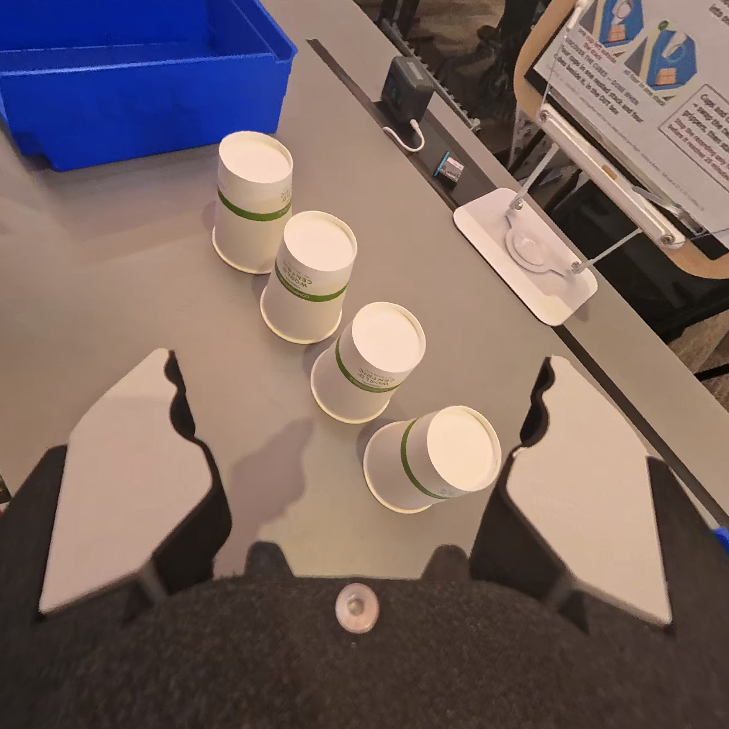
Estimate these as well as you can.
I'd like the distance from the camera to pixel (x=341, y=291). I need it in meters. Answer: 0.32 meters
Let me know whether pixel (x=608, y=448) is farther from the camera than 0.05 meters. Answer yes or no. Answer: yes
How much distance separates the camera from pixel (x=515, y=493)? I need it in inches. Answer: 3 inches
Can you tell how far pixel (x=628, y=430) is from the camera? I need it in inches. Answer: 3 inches
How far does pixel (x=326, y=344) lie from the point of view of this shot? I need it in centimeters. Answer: 38 centimeters
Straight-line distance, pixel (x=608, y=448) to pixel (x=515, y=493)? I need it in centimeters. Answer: 3 centimeters
